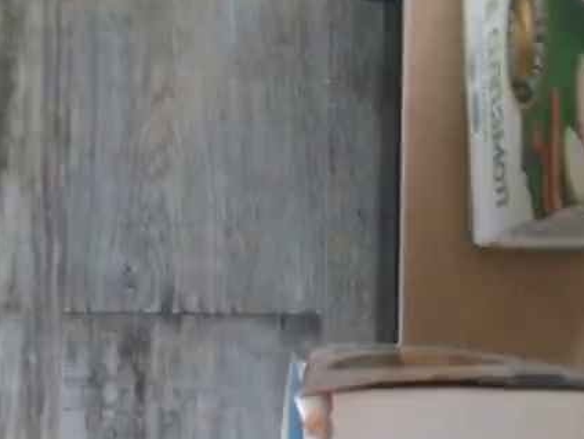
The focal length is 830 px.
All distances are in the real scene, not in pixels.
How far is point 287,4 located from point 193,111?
77mm

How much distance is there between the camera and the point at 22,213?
0.431 metres

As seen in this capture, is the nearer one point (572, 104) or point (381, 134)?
point (572, 104)

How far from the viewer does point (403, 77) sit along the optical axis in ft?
1.216

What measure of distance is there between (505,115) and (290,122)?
0.163 meters

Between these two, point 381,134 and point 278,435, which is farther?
point 381,134

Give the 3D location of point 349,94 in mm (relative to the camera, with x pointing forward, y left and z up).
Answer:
(450, -31, 67)

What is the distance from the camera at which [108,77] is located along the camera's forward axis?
1.460ft

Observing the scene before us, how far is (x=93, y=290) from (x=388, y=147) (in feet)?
0.562

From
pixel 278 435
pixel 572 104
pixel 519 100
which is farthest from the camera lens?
pixel 278 435

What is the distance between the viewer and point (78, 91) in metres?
0.443

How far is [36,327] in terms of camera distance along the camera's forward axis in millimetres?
422

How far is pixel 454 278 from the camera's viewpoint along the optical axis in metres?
0.356

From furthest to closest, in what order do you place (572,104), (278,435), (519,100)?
(278,435)
(519,100)
(572,104)

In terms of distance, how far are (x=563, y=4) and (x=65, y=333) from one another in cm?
28.6

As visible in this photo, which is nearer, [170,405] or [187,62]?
[170,405]

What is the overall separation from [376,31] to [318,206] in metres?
0.101

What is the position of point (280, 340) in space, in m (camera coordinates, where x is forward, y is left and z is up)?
(0.426, 0.006, -0.062)

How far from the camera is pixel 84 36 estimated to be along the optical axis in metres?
0.448

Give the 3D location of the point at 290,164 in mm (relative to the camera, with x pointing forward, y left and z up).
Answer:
(442, 1, 29)

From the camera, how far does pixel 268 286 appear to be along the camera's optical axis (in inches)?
16.94

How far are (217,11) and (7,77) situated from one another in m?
0.114

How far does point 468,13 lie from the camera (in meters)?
0.354
